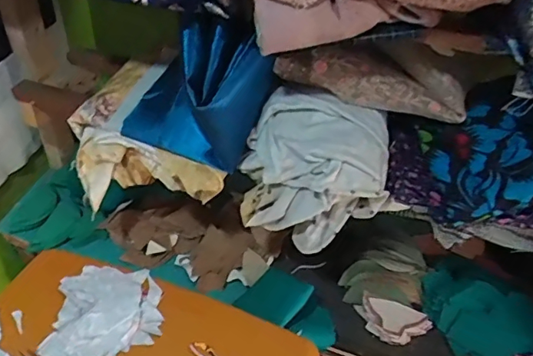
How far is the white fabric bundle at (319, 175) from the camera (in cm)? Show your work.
Edge pixels: (314, 89), (314, 253)
Real size ≈ 22.6 cm
Size in the image = 253 − 89 = 164 px
Focal length ≈ 500 px
Depth = focal length × real size / size in the image = 500 × 22.6 / 164 = 68.9 cm
